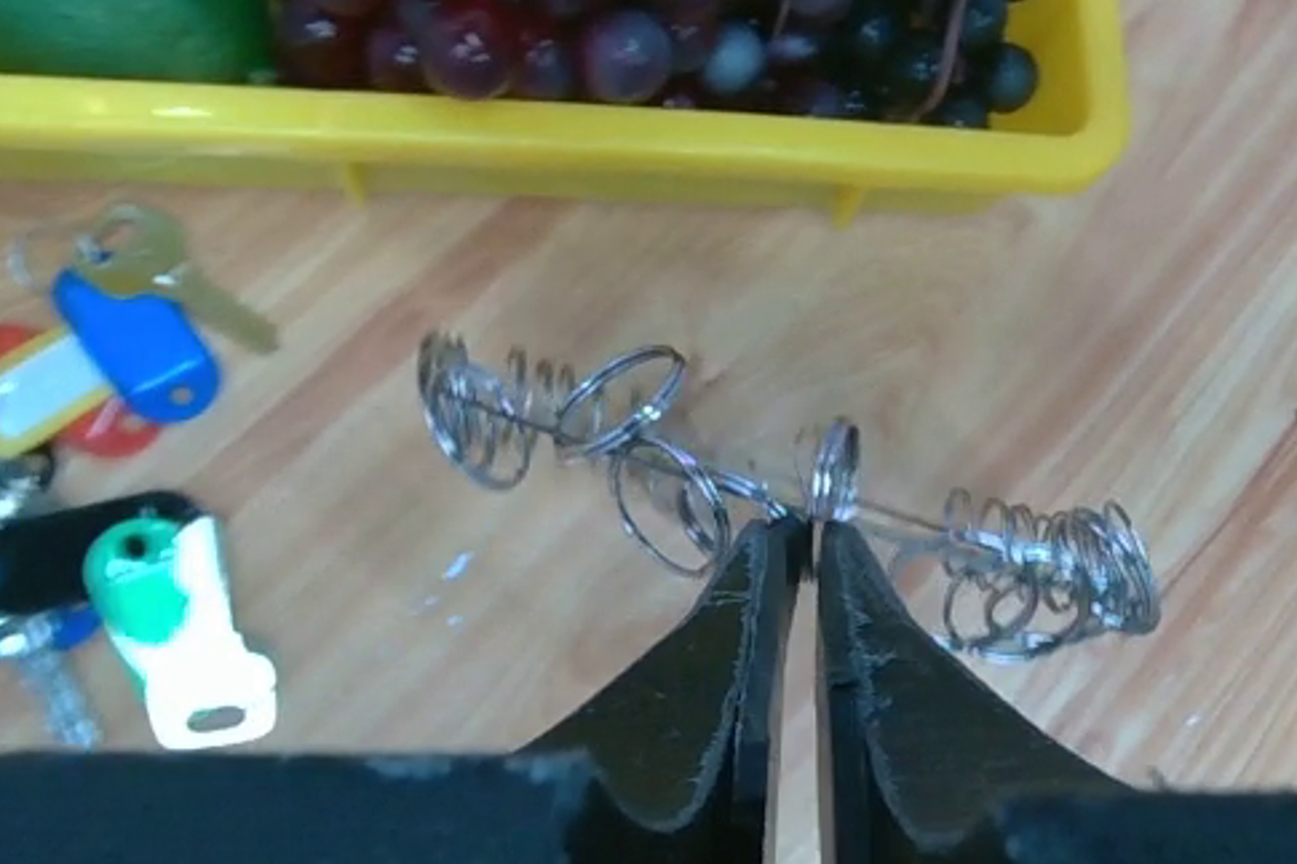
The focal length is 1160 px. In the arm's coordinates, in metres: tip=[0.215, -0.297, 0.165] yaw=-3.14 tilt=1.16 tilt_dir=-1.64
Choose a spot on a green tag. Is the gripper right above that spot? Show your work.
Green tag: pixel (140, 600)
Going straight down, the gripper lands at: (696, 634)
Offset right in the picture ≈ -0.128 m
Offset up in the picture ≈ 0.003 m
Picture right, in the arm's axes = (cos(yaw), sin(yaw)) = (cos(-3.14), sin(-3.14)) = (-1.000, -0.002)
Picture up, in the arm's axes = (-sin(yaw), cos(yaw)) = (0.002, -1.000)
Move = offset right × picture right + offset up × picture up = -0.128 × (-1.000, -0.002) + 0.003 × (0.002, -1.000) = (0.128, -0.003) m
New position = tip + move = (0.215, -0.297) + (0.128, -0.003) = (0.343, -0.300) m
Length of the move = √(0.128² + (-0.003)²) = 0.128 m
Lined up (within 0.02 m)? 0.128 ≥ 0.02, so no
